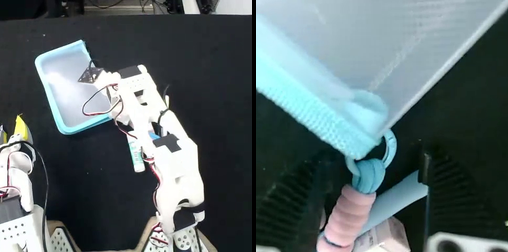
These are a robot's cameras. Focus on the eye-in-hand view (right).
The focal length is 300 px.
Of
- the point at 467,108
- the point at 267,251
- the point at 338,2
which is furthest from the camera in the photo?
the point at 467,108

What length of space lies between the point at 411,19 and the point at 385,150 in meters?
0.056

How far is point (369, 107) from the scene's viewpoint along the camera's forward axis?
0.312 ft

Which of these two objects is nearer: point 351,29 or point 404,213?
point 351,29

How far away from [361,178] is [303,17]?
0.217ft

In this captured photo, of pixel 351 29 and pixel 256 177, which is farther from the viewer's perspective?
pixel 256 177

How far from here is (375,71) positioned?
11.3 centimetres

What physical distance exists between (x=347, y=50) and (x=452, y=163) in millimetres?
58

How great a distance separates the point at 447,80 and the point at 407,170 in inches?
1.81

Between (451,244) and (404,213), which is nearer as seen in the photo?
(451,244)

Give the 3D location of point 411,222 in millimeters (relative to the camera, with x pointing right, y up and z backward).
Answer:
(15, -49, -155)

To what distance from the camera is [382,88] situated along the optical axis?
11.6 centimetres

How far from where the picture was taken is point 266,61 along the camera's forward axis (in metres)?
0.080

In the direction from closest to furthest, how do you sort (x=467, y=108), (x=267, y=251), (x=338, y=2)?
(x=267, y=251)
(x=338, y=2)
(x=467, y=108)

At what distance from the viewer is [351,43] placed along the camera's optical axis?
108mm

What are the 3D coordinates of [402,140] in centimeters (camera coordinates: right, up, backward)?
(0.9, -0.7, -13.3)

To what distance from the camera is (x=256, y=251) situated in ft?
0.242

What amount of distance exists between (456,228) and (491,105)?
5.9 centimetres

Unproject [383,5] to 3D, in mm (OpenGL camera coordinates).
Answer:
(0, 42, -102)

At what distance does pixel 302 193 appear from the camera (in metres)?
0.100

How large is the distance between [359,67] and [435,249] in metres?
0.067

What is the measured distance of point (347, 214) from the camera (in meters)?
0.125

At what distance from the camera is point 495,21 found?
0.110 metres
